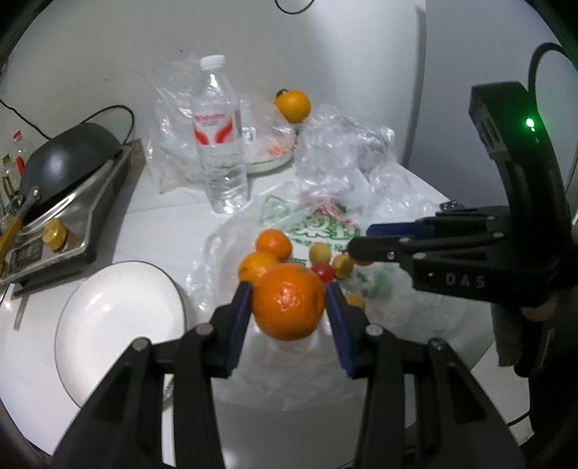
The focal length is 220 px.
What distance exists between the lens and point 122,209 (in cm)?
34.3

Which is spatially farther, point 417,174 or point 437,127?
point 417,174

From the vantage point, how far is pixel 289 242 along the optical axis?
239mm

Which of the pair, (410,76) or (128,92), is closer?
(128,92)

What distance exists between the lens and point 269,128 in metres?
0.39

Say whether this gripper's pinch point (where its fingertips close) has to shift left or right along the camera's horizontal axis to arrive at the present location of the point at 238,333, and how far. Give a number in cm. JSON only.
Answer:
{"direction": "left", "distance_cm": 2.0}

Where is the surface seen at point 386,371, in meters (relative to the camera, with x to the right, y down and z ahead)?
(0.031, 0.044, 0.055)

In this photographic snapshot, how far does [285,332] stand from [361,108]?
78.3 centimetres

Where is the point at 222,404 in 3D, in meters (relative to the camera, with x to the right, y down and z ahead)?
(-0.053, 0.139, 0.133)

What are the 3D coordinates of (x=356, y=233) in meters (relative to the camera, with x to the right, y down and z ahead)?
(0.091, 0.001, 0.283)

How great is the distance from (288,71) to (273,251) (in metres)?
0.56

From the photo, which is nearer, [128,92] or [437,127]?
[128,92]

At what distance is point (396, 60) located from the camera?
1.824ft

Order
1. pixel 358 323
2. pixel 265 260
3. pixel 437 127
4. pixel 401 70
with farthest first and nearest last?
pixel 401 70, pixel 437 127, pixel 265 260, pixel 358 323

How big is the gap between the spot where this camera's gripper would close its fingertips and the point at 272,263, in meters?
0.07

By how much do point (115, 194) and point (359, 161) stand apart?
18.83 inches

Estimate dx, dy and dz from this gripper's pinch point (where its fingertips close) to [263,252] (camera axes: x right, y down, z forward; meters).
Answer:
(-0.023, -0.016, 0.078)

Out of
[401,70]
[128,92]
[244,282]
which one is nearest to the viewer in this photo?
[244,282]

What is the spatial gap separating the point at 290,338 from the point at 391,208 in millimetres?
271

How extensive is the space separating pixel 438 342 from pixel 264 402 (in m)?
0.14

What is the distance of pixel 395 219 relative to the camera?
11.79 inches

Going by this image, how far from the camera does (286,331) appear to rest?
10.3cm

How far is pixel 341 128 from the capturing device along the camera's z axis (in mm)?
279

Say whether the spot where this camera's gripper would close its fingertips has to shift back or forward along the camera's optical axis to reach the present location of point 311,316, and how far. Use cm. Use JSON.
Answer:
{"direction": "back", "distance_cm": 2.5}

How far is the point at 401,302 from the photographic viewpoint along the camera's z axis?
0.21 metres

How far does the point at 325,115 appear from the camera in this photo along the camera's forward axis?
283mm

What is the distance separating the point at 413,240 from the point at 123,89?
2.282 feet
